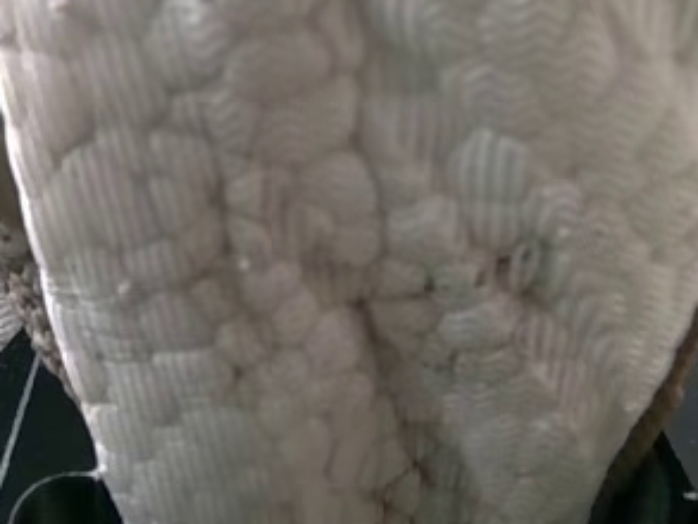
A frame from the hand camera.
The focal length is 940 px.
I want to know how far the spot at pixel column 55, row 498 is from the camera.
About 2.5 inches.

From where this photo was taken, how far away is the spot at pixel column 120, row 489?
Approximately 2.5 inches.

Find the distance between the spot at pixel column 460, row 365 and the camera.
Its depth is about 2.5 inches.

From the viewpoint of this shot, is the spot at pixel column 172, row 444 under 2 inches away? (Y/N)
N

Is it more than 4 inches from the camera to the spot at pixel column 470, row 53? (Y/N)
N

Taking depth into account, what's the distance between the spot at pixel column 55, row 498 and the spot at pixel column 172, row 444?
My estimate is 0.4 inches.

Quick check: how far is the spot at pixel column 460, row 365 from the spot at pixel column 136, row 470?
That's roughly 0.9 inches.

